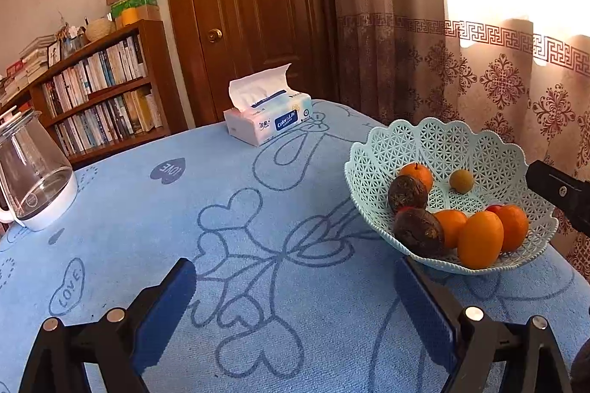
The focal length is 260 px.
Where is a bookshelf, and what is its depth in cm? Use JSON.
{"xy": [158, 82], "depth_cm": 100.4}
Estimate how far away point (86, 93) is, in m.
0.97
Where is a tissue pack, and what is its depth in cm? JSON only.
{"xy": [267, 109], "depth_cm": 39.8}
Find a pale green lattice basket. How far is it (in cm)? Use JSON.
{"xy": [445, 148], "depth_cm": 28.5}
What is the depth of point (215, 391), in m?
0.13
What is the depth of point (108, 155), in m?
1.16
